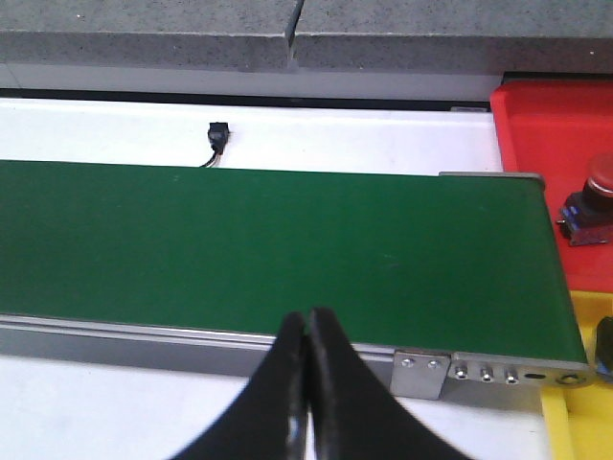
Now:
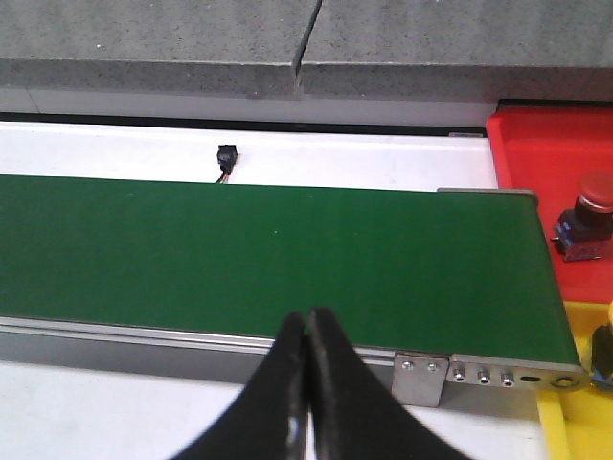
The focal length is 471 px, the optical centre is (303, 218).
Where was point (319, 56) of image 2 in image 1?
[314, 26]
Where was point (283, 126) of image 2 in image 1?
[277, 101]
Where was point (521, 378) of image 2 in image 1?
[525, 375]
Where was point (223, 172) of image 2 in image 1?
[215, 152]
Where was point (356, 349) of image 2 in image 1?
[356, 346]
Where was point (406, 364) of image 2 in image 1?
[406, 361]
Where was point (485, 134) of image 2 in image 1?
[488, 109]
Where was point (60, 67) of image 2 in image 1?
[39, 40]
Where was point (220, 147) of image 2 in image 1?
[211, 124]
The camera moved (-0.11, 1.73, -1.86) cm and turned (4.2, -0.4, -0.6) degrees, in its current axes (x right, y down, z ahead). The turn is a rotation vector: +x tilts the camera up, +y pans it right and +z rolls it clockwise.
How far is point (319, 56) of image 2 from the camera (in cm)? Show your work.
Same point in image 1: (314, 26)
Lens distortion: small
Without the rotation = (314, 26) rotated by (-4.2, 0.4, 0.6) degrees = (319, 65)
Disparity in y = 65 − 56 = 9 px, too small to triangulate
Depth ≈ 51.9 cm
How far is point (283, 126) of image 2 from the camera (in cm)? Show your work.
Same point in image 1: (277, 101)
Lens distortion: small
Without the rotation = (277, 101) rotated by (-4.2, 0.4, 0.6) degrees = (282, 137)
Disparity in y = 137 − 126 = 11 px
Pixels from centre = 137 − 218 = -81 px
Depth = (focal length × move down − pixels from centre × move ahead) ÷ disparity = (471 × 1.73 − (-81) × (-1.86)) ÷ 11 = (814.83 − 150.66) ÷ 11 = 664.17 ÷ 11 = 60.4 cm
